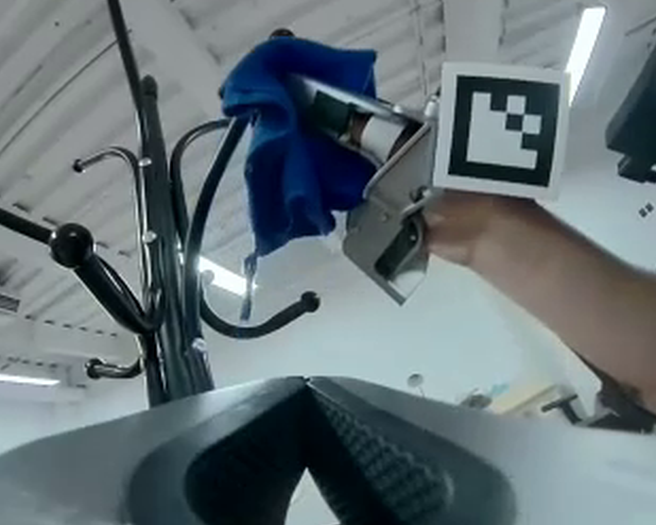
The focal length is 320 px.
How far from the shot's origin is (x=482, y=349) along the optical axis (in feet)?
9.551

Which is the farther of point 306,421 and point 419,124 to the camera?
point 419,124

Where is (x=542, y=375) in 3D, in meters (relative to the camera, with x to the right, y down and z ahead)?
(2.009, 1.097, 2.715)

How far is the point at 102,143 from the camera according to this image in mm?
1617

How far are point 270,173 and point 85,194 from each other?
7.938 ft

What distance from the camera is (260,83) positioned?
175 mm

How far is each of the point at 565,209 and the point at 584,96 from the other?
65.74 inches

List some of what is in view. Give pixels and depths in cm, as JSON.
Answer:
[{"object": "pole", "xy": [158, 281], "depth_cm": 23.2}]

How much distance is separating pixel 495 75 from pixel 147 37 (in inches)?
60.30

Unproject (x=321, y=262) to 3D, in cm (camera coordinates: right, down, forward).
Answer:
(-6.6, 0.3, 343.5)

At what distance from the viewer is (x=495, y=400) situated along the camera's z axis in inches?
98.65

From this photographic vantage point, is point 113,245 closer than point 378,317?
Yes

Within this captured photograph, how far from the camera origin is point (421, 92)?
2.388 m

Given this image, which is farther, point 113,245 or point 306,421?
point 113,245

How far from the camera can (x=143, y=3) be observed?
921mm

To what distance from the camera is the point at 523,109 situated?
129 millimetres

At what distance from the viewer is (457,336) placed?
117.59 inches

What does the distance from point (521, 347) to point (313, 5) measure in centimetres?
328.0
